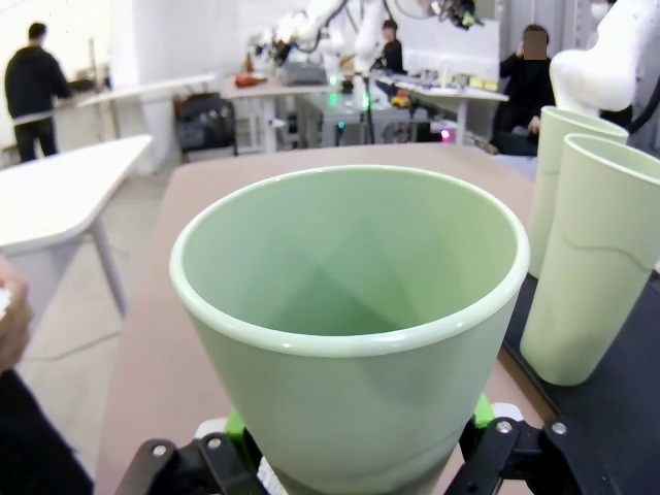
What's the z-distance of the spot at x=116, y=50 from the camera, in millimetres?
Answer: 2659mm, roughly.
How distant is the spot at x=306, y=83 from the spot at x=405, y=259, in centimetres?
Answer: About 187.4cm.
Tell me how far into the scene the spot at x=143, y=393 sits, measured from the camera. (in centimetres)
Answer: It's 22.8cm away.
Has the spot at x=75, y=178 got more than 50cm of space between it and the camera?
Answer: Yes
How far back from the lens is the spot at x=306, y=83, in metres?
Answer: About 1.780m.
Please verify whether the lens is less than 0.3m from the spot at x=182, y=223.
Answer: No
